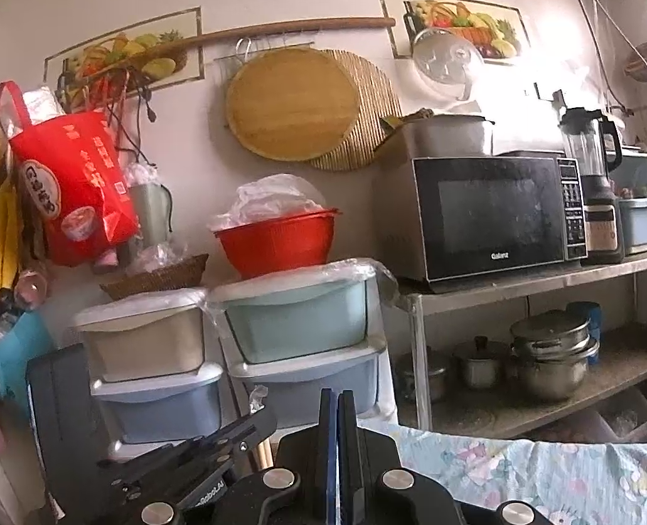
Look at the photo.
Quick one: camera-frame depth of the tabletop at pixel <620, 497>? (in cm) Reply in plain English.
From the viewpoint of this photo, the tabletop at pixel <620, 497> is 30.8 cm away.
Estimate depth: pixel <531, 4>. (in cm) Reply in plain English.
From the lens, pixel <531, 4> is about 113.4 cm away.
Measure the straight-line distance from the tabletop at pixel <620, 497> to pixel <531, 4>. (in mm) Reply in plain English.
Pixel <531, 4> lies at a distance from the tabletop at pixel <620, 497> of about 1654 mm.
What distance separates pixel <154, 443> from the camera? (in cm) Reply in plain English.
Relative to the camera, pixel <154, 443> sits at a depth of 76.3 cm.
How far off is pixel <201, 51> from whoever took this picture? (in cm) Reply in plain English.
In camera coordinates, pixel <201, 51> has a depth of 101.6 cm.
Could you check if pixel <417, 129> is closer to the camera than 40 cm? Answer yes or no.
no
